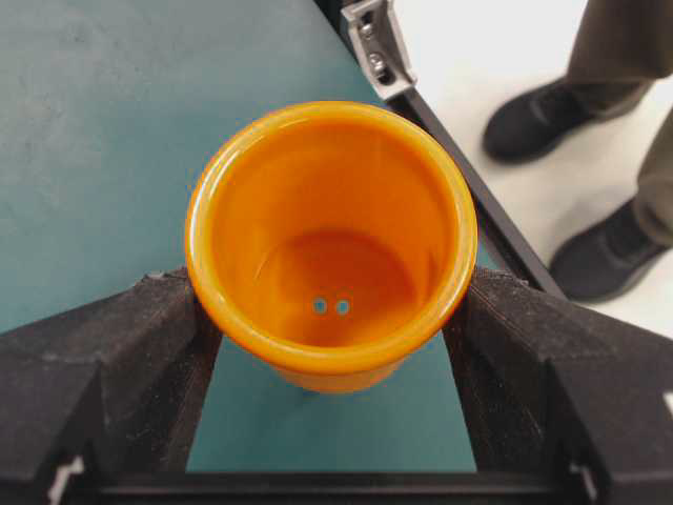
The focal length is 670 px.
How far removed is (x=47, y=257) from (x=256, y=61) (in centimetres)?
10.6

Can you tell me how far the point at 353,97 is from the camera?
0.831 ft

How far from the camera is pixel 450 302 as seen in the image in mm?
125

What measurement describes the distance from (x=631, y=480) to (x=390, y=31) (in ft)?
0.666

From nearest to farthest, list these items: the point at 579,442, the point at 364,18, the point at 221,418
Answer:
the point at 579,442 < the point at 221,418 < the point at 364,18

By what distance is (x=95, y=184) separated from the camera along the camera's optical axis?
23.5cm

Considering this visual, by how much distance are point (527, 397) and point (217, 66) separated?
0.196 metres

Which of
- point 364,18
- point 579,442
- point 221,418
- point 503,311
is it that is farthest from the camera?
point 364,18

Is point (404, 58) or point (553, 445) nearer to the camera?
point (553, 445)

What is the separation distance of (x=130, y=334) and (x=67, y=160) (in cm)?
14.7

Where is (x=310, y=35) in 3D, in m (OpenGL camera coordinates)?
(-0.005, 0.084, -0.264)

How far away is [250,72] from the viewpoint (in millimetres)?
256

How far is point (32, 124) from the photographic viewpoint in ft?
0.798

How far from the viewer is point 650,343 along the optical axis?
0.311 ft

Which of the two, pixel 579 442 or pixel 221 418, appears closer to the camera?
pixel 579 442

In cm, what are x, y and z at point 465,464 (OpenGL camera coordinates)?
(4.5, -6.9, -21.3)

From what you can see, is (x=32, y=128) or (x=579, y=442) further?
(x=32, y=128)

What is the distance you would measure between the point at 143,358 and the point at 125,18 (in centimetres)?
19.5

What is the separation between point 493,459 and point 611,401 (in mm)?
42

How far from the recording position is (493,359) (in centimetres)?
11.7

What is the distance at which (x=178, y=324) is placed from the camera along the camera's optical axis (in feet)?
0.412

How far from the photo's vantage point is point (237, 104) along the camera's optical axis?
0.250 meters

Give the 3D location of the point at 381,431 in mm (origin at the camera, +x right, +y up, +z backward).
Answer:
(18, -59, -215)
